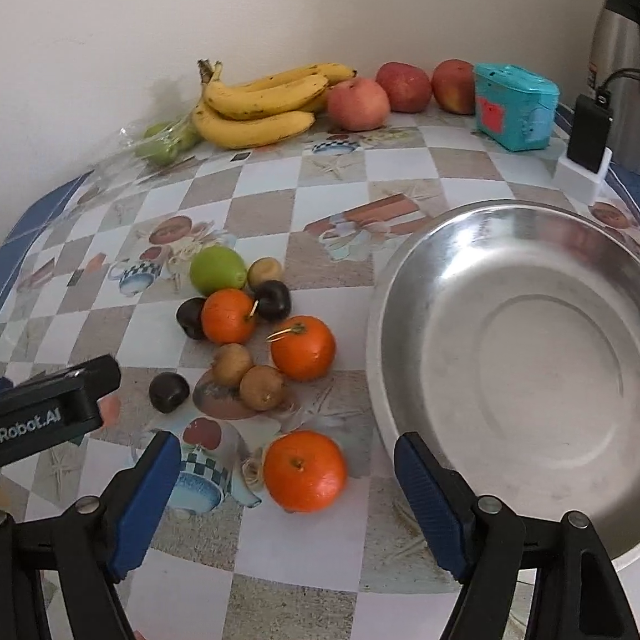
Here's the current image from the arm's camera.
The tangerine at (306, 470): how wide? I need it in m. 0.038 meters
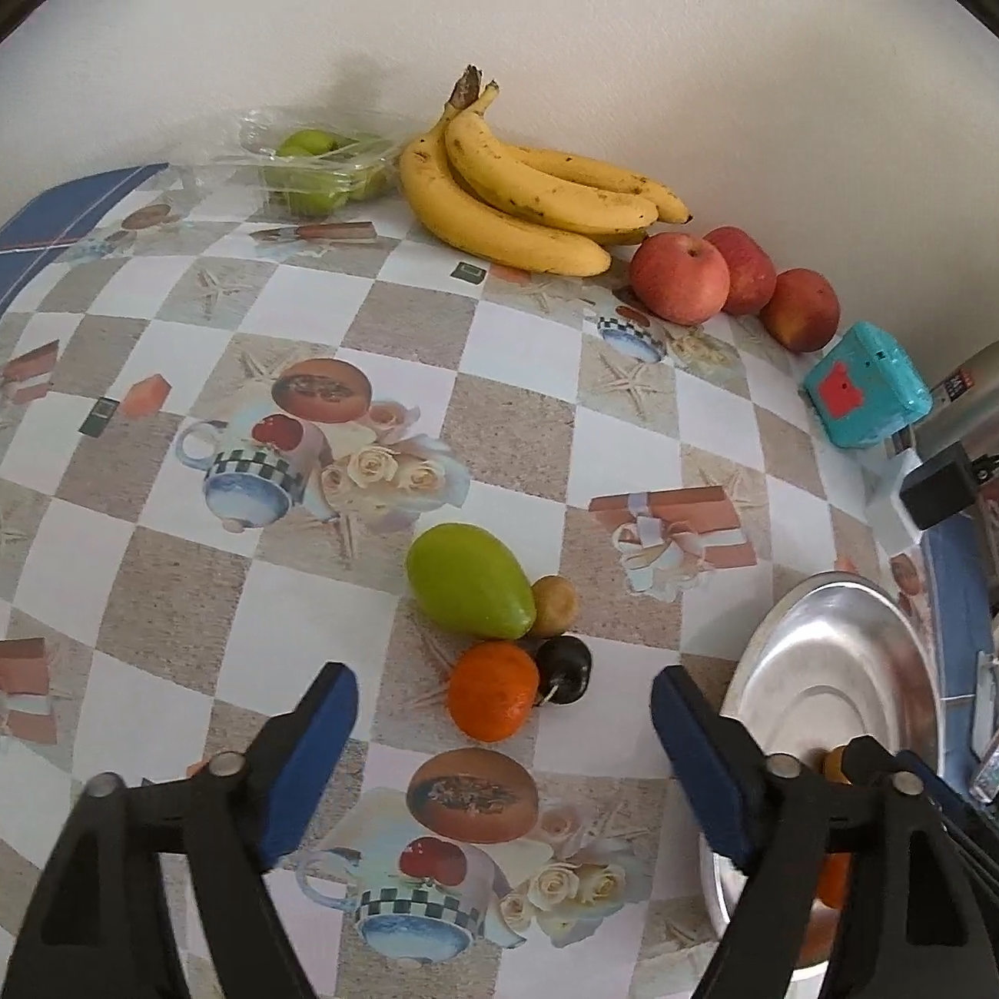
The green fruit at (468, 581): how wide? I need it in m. 0.040 meters
